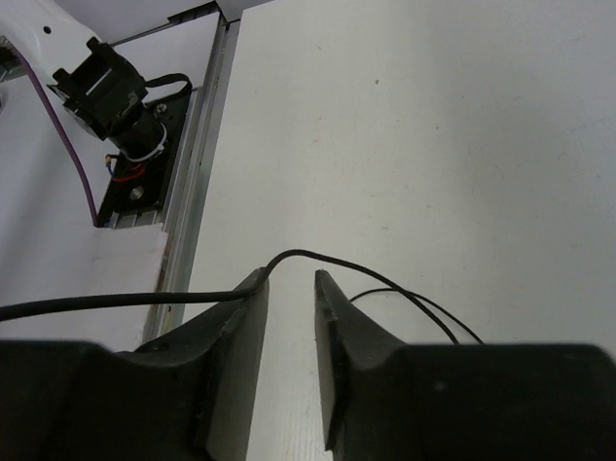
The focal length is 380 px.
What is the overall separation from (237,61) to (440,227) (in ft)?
1.32

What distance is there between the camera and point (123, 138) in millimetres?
462

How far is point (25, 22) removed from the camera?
0.35 meters

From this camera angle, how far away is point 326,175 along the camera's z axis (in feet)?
1.34

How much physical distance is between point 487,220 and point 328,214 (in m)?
0.14

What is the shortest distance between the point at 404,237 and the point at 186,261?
23.3 cm

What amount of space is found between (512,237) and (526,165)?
0.07 meters

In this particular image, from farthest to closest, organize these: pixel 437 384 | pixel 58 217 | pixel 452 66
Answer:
pixel 58 217, pixel 452 66, pixel 437 384

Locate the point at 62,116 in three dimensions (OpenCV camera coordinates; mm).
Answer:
(-424, -198, 654)

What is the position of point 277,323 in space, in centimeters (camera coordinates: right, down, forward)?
(-2.7, 8.3, 34.1)

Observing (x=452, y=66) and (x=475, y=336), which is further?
(x=452, y=66)

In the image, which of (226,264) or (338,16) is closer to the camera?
(226,264)

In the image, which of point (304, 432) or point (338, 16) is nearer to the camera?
point (304, 432)

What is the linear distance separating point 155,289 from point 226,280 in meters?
0.09

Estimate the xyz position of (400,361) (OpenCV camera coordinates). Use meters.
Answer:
(0.009, 0.012, 0.036)

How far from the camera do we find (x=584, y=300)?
275 millimetres

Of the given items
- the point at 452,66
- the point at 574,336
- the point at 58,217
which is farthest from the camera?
the point at 58,217

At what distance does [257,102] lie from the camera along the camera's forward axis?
0.51 metres

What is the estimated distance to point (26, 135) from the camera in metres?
0.66

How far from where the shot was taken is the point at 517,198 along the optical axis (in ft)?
1.08

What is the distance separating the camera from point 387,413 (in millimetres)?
41

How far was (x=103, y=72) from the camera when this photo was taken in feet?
1.31

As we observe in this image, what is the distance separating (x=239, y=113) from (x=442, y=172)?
0.911 feet
